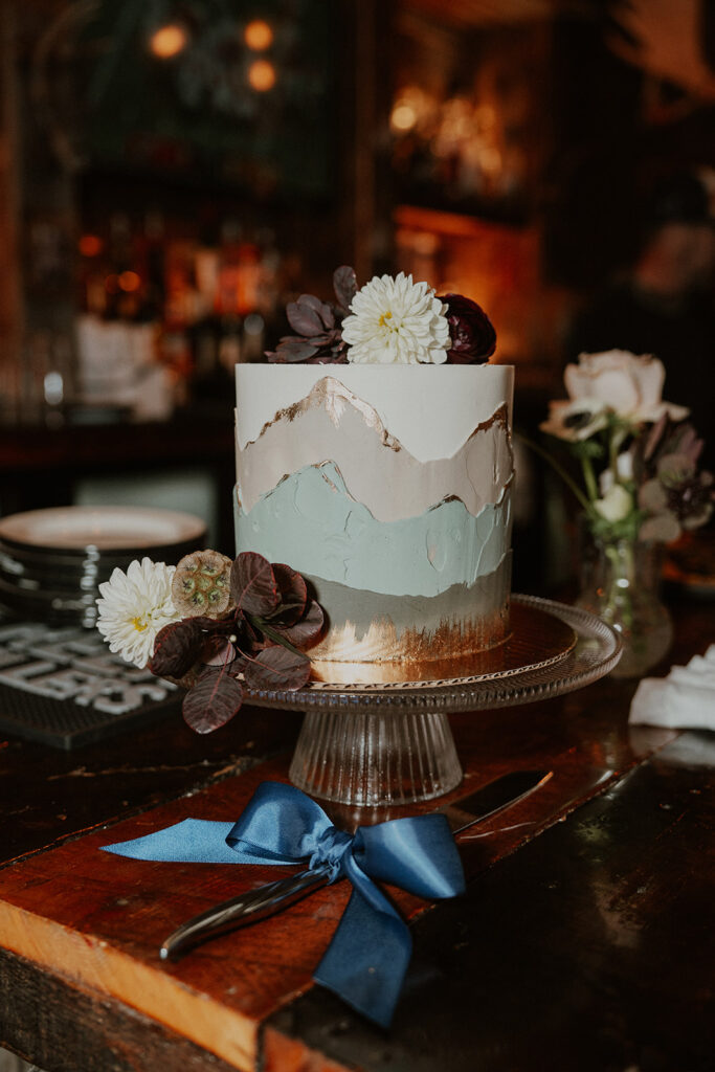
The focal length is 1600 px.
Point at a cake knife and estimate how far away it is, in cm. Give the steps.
Location: (319, 877)
Endpoints: (159, 951), (551, 771)
Size in pixels = √((551 − 159)² + (951 − 771)²) = 431 px
Actual size ≈ 21.5 cm
Depth = focal length × actual size / size in pixels = 1600 × 21.5 / 431 = 79.8 cm
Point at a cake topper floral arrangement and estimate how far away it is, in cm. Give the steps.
Location: (385, 325)
Endpoints: (288, 322), (492, 327)
Size in pixels = √((492 − 288)² + (327 − 322)²) = 204 px
Actual size ≈ 11.3 cm
Depth = focal length × actual size / size in pixels = 1600 × 11.3 / 204 = 88.6 cm
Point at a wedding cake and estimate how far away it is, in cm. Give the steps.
Location: (383, 495)
Endpoints: (357, 293), (418, 678)
Size in pixels = √((418 − 357)² + (678 − 293)²) = 390 px
Actual size ≈ 21.6 cm
Depth = focal length × actual size / size in pixels = 1600 × 21.6 / 390 = 88.6 cm
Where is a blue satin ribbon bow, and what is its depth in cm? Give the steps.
Location: (352, 858)
Endpoints: (104, 846), (454, 894)
Size in pixels = √((454 − 104)² + (894 − 846)²) = 353 px
Actual size ≈ 17.5 cm
Depth = focal length × actual size / size in pixels = 1600 × 17.5 / 353 = 79.3 cm
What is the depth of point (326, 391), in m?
0.872
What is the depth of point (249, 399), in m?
0.909
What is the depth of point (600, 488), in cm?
121.5
